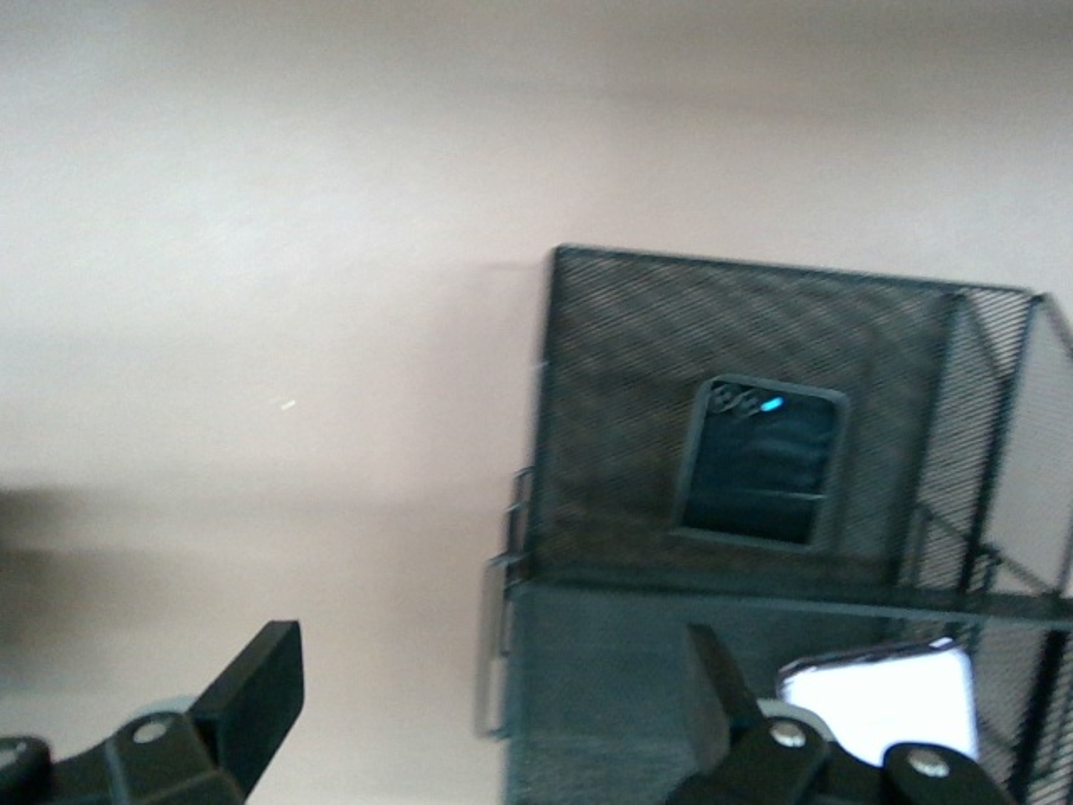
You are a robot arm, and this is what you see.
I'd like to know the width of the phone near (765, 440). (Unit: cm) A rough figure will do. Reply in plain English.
Close to 8 centimetres.
